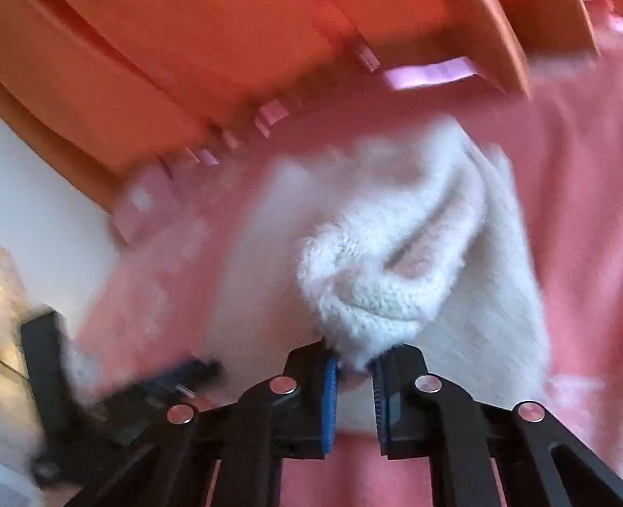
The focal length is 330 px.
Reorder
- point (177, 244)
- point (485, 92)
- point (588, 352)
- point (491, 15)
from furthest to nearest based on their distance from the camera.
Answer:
1. point (177, 244)
2. point (485, 92)
3. point (491, 15)
4. point (588, 352)

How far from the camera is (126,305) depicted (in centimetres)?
60.9

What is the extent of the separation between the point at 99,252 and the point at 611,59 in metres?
1.155

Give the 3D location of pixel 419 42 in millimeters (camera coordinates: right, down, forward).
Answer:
(129, -266, 342)

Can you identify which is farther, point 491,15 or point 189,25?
point 189,25

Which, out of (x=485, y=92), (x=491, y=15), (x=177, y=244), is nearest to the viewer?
(x=491, y=15)

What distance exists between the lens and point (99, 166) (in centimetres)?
72.3

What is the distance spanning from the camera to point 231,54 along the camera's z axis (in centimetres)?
44.9

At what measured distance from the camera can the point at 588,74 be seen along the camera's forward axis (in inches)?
8.44

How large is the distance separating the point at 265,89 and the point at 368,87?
0.592 feet

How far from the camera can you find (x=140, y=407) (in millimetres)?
259

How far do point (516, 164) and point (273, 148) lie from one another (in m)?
0.370

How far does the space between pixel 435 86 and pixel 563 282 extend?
0.957 ft

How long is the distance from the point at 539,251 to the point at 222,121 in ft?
1.896

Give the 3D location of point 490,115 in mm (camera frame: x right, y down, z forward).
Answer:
(181, -141, 284)

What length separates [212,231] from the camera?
0.495 metres

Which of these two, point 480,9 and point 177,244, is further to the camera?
point 177,244

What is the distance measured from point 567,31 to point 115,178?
0.961 m

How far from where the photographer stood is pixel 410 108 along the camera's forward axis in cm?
36.4

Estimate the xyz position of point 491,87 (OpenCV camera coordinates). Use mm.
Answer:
(197, -185, 298)

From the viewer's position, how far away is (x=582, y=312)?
0.164 meters

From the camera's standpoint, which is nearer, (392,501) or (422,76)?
(392,501)

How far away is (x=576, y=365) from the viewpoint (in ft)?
0.501
